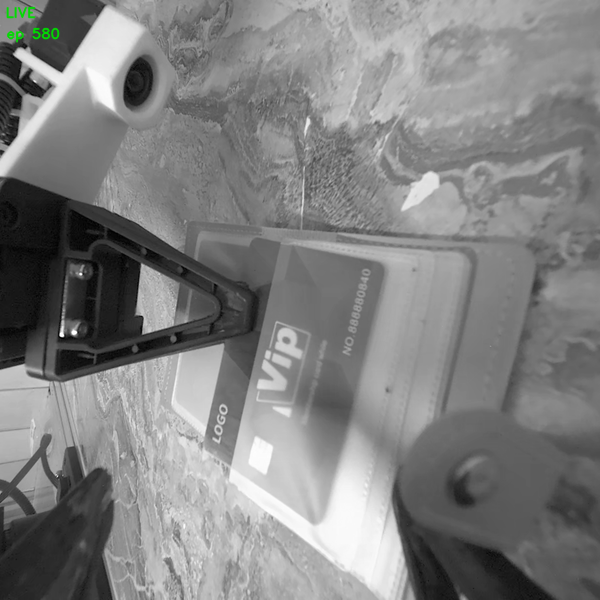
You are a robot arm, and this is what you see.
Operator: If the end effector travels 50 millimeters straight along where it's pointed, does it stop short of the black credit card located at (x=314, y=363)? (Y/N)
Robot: N.
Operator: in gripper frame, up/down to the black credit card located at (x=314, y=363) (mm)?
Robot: 16 millimeters up relative to the gripper axis.
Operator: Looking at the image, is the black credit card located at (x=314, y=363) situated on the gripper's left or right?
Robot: Going by the photo, right.
